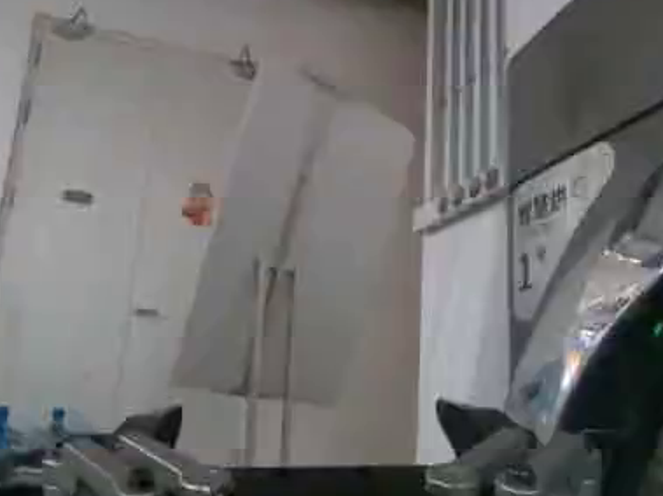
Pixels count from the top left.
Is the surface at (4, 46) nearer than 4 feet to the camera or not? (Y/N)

N

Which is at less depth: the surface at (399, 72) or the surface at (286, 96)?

The nearer one is the surface at (286, 96).

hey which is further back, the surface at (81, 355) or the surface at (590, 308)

Looks like the surface at (81, 355).

